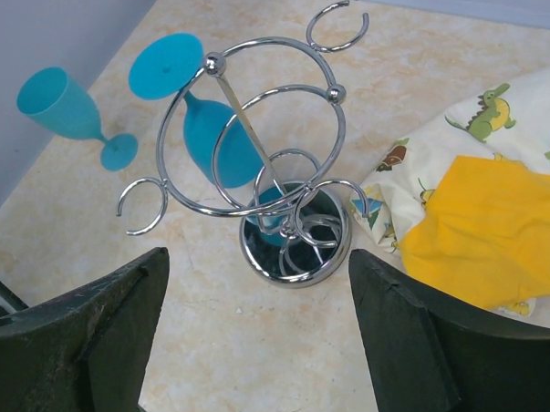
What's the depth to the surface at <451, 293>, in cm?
35.4 cm
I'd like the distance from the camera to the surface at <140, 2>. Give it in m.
0.793 m
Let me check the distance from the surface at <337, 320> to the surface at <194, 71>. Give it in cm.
31.2 cm
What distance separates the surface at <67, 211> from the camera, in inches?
23.5 in
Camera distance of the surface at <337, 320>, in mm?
423 mm
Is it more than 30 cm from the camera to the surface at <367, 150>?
yes
